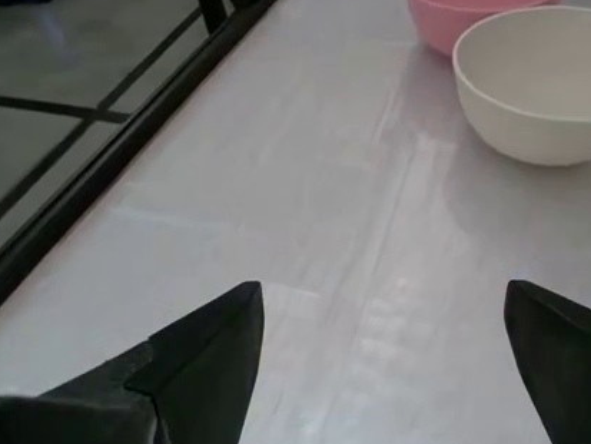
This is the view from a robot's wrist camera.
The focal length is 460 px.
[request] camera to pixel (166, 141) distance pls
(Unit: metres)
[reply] 0.474 m.
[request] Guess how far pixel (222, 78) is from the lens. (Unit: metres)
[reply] 0.541 m.
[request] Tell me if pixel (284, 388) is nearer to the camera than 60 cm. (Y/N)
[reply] Y.
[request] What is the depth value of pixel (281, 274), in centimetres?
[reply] 33.7 cm.
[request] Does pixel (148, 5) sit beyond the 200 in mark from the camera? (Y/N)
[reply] N.
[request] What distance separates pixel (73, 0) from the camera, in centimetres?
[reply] 278.8 cm.
